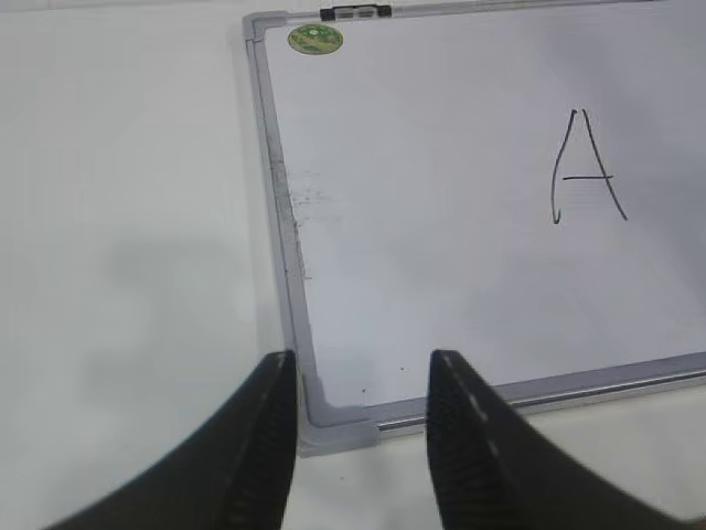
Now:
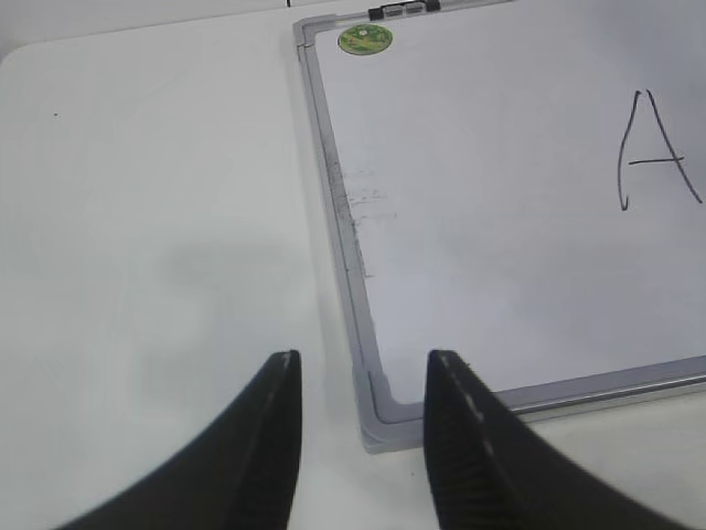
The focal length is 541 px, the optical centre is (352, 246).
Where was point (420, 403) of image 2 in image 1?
[356, 406]
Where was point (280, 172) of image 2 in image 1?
[222, 168]
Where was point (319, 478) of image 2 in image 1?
hidden
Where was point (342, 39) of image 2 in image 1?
[292, 37]
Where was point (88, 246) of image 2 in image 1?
[11, 236]
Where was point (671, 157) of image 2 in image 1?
[601, 175]
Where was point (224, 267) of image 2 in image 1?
[158, 264]
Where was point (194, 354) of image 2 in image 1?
[121, 354]
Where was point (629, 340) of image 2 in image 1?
[555, 349]
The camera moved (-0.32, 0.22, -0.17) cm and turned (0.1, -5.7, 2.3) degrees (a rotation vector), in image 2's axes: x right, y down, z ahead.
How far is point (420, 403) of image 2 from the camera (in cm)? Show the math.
In image 1: (356, 406)
Lens distortion: small
Corrected for the turn = (356, 406) rotated by (-0.1, 5.7, -2.3) degrees = (417, 407)
Shift in y = 407 - 403 = 4 px, too small to triangulate
Depth ≈ 31.7 cm
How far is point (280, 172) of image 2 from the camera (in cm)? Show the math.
In image 1: (222, 168)
Lens distortion: small
Corrected for the turn = (222, 168) rotated by (-0.1, 5.7, -2.3) degrees = (275, 175)
Shift in x = 275 - 280 = -5 px, too small to triangulate
Depth ≈ 45.2 cm
